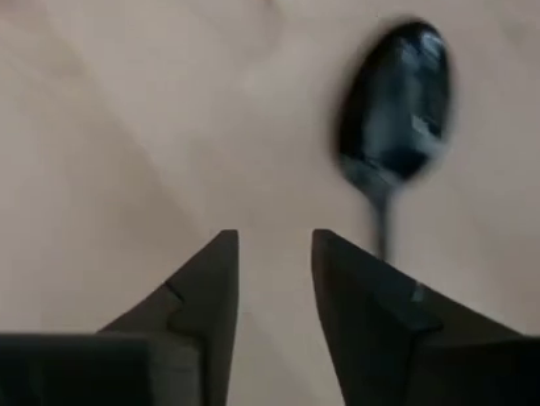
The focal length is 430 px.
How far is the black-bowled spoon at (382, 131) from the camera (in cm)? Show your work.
Real span: about 3.7 cm
Edges: (340, 111), (435, 156)
Apparent span = sqrt((435 - 340)^2 + (156 - 111)^2) = 105 px
Depth = focal length * real span / apparent span = 430 * 3.7 / 105 = 15.2 cm
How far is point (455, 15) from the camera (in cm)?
15.5
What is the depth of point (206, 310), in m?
0.065
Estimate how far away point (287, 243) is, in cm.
16.6
